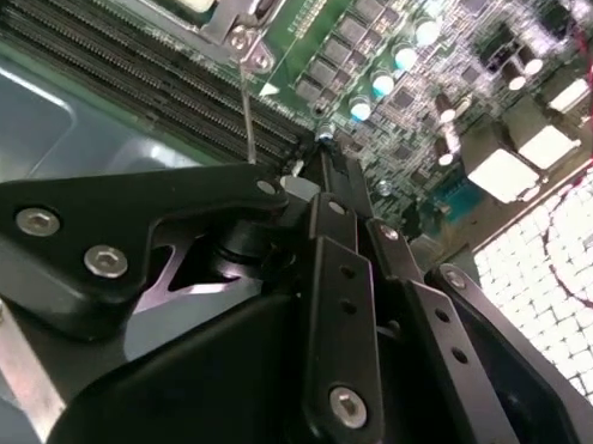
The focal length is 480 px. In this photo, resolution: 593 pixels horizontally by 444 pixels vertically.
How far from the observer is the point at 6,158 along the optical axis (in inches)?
7.04

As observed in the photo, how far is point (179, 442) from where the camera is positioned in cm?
5.9

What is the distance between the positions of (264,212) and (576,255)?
117 mm

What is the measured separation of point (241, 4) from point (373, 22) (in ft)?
0.165

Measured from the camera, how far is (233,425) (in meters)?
0.064

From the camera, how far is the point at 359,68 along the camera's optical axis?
19.5cm

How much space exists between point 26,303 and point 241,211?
0.154 ft

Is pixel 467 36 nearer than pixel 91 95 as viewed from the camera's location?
Yes

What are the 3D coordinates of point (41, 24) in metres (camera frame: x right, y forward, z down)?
(-0.105, 0.191, -0.081)

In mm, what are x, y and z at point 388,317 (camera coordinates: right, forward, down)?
(20, 104, 21)

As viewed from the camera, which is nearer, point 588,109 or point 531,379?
point 531,379

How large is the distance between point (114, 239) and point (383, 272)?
0.198ft

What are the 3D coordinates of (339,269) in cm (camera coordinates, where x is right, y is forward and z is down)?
(0.8, 9.4, 0.9)

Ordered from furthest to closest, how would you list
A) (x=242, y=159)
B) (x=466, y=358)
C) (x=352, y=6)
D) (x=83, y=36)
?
1. (x=242, y=159)
2. (x=83, y=36)
3. (x=352, y=6)
4. (x=466, y=358)

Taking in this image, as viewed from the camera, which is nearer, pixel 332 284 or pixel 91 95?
pixel 332 284

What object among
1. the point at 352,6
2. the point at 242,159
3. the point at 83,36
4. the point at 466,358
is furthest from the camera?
the point at 242,159

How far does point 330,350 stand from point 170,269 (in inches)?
1.71

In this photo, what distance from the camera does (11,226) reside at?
0.071m

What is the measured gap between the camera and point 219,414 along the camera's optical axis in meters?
0.064

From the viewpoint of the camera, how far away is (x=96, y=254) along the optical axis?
7.4cm

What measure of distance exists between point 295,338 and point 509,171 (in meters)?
0.143

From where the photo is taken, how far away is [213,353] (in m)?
0.073

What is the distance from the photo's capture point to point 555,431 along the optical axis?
88mm
